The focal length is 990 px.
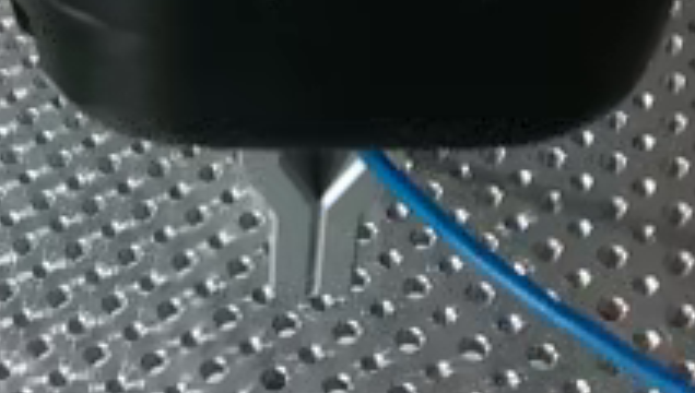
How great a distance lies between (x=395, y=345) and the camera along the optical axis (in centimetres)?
32.0

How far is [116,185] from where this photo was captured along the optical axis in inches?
14.36

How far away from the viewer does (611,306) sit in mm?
327

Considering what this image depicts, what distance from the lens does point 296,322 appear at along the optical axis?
32.7 centimetres

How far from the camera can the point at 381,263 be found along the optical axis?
1.121 ft

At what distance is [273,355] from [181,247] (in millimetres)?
55

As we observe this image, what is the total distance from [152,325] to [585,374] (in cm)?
13.8

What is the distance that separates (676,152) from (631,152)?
0.015 m

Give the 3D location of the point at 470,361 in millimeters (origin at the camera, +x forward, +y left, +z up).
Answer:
(315, -38, -52)

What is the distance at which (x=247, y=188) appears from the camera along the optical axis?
36.1cm

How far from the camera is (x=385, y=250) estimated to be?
34.2cm

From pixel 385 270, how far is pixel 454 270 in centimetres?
2.3

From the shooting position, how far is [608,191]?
35.3 cm

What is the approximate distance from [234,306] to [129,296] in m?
0.037

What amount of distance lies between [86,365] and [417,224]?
4.80 inches

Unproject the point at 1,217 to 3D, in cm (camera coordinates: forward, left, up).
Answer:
(35.8, 12.8, -0.8)

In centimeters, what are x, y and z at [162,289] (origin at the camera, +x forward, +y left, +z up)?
(33.5, 6.3, -3.2)

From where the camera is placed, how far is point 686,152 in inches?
14.21
